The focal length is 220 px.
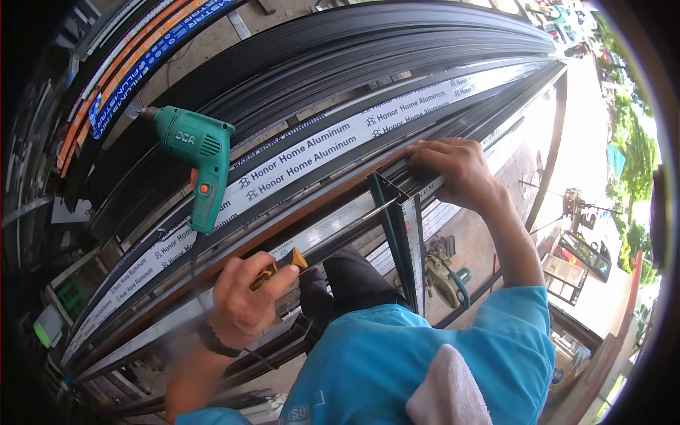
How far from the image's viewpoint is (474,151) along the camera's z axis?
8.80 inches

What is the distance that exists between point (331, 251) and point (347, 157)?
0.168 m

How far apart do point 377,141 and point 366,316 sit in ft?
1.353

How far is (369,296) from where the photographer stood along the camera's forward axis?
583mm

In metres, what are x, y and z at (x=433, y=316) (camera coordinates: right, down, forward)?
(1.010, 1.002, 1.911)

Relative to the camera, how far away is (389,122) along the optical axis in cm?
35.9

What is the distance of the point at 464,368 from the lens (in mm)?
145

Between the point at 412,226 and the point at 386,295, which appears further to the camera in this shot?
the point at 386,295

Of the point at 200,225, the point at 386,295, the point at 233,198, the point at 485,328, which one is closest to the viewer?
the point at 485,328

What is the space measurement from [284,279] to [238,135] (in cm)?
26.4

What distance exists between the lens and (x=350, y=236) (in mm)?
381

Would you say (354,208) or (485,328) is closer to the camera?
(485,328)

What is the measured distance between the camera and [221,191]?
307 millimetres

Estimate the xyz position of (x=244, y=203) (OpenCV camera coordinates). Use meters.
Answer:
(-0.151, -0.026, 0.340)

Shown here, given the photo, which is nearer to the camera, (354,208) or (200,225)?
(200,225)

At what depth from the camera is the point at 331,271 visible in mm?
818

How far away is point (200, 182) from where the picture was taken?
0.283 m

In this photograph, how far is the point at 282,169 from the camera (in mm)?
341

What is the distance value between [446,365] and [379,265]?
3.944 ft

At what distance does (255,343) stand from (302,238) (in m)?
0.439

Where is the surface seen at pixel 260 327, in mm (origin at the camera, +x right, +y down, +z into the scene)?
(-95, 139, 243)

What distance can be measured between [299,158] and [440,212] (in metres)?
1.351

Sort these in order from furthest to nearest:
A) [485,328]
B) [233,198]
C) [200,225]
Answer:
1. [233,198]
2. [200,225]
3. [485,328]
